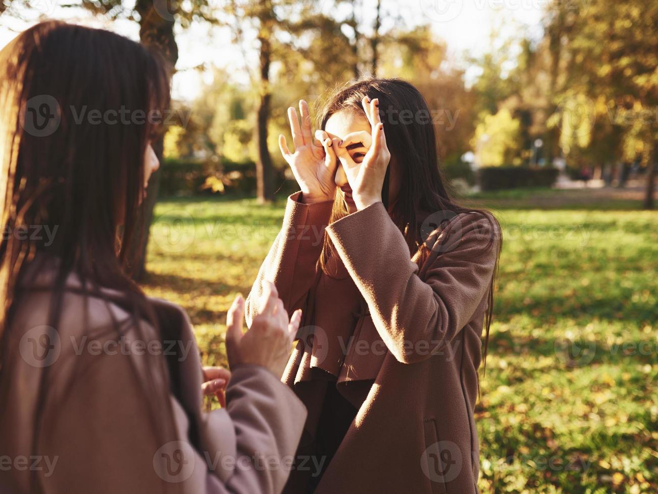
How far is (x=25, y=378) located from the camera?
95cm

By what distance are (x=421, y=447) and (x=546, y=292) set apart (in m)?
7.44

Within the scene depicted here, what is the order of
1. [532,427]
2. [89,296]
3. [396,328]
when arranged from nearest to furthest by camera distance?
[89,296]
[396,328]
[532,427]

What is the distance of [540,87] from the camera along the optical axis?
42387 millimetres

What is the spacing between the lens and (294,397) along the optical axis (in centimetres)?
123

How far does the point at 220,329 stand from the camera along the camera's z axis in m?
6.61

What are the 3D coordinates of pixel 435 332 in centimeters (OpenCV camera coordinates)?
(30, 24, 155)

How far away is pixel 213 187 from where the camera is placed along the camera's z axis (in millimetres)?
7106

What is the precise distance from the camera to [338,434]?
1.96 metres

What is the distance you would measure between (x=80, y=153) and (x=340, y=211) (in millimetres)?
988

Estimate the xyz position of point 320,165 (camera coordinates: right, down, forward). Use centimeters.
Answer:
(-3, -28, 194)

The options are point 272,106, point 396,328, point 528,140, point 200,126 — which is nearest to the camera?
point 396,328

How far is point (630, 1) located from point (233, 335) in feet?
66.7

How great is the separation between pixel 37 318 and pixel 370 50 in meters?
18.4

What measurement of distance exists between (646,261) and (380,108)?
10.6 meters

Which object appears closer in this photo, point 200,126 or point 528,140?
point 200,126

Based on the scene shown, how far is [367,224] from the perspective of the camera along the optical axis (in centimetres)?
156

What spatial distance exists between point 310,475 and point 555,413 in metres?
3.41

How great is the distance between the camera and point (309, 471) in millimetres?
1909

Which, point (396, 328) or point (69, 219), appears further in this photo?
point (396, 328)

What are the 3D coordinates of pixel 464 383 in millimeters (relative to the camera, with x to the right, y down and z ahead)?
(433, 435, 1781)

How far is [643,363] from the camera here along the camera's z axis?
5.59 m
